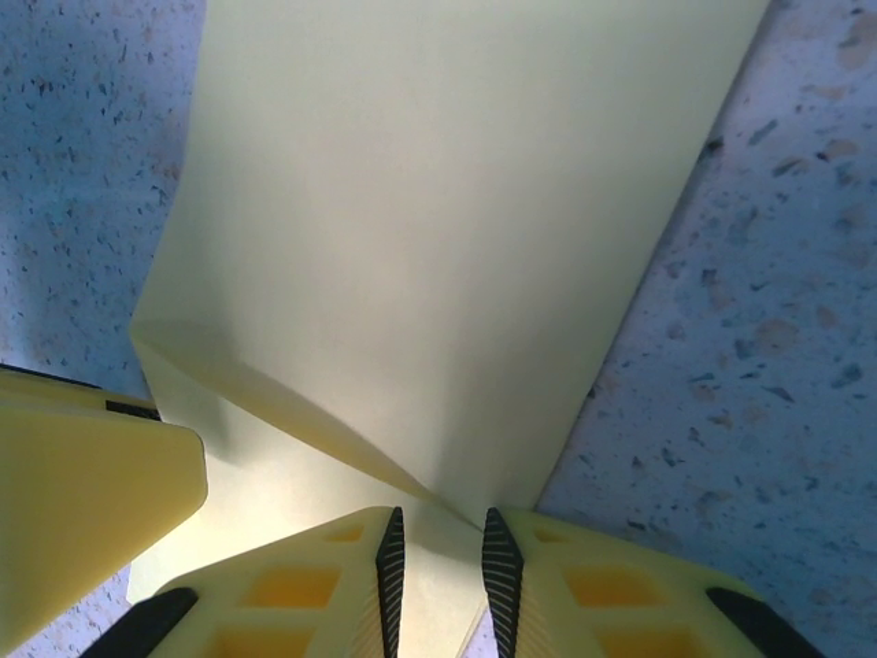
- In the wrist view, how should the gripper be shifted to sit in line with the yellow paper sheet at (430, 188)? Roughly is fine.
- 0 cm to the left, 5 cm up
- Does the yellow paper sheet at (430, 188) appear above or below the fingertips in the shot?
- above
